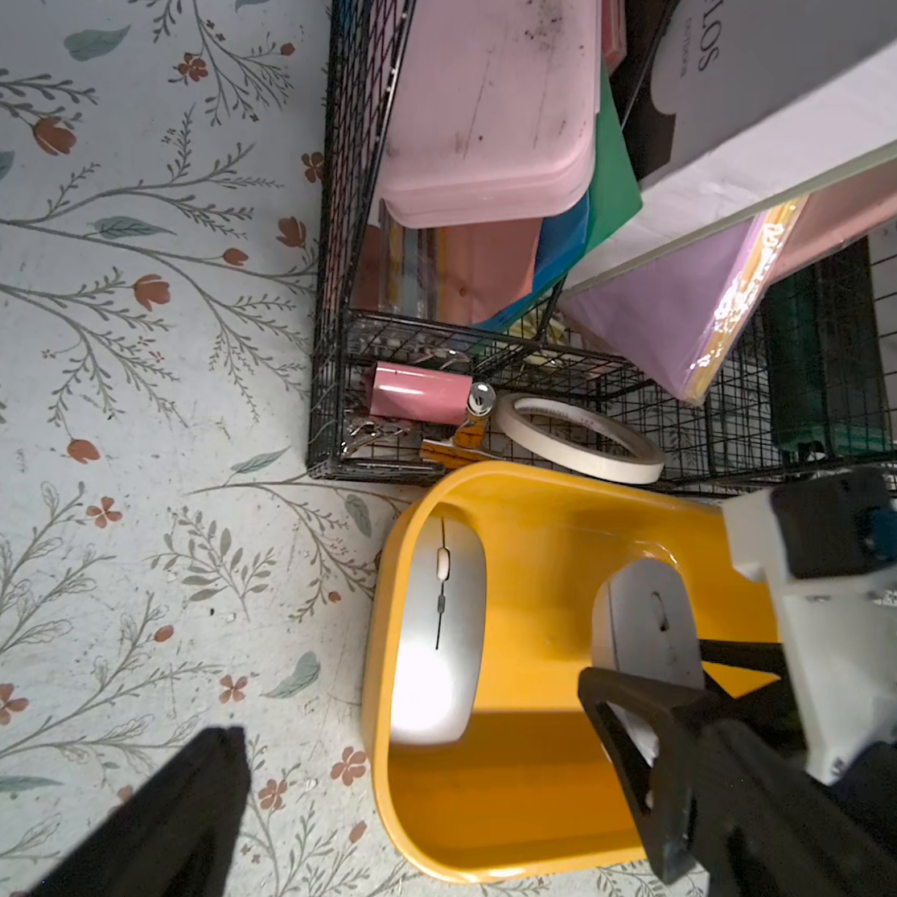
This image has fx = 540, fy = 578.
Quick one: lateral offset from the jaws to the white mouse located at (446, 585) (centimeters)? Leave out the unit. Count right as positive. -0.9
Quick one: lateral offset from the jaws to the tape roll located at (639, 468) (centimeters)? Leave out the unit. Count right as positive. 8.5
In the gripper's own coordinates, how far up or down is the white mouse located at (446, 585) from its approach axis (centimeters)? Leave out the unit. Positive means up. -9.2
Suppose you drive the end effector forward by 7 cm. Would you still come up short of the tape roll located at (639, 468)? Yes.
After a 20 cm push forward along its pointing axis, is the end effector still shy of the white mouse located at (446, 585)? No.
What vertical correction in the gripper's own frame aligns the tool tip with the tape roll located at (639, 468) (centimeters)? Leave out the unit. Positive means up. -4.0
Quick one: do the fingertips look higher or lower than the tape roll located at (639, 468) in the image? Lower.
